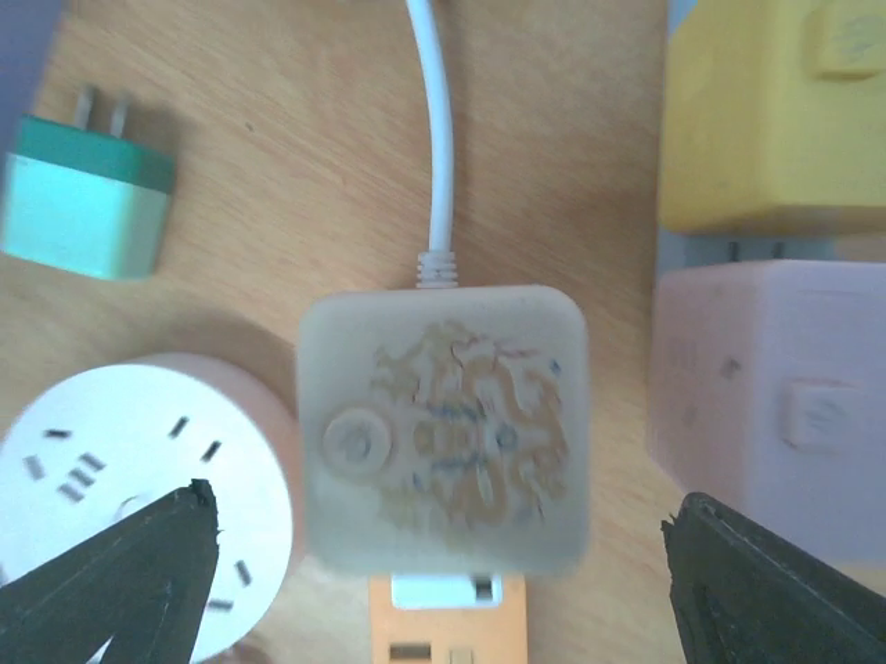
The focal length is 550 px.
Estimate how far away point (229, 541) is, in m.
0.17
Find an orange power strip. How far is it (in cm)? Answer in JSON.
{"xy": [446, 630], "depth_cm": 16.7}
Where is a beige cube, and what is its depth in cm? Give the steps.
Pixel: (443, 430)
Opposite edges: (301, 430), (587, 430)
Apparent size = 587 - 301 = 286 px
Real size ≈ 5.5 cm
Depth = focal length · real size / apparent size = 550 · 5.5 / 286 = 10.6 cm
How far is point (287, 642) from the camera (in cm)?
20.2
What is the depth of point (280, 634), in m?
0.20
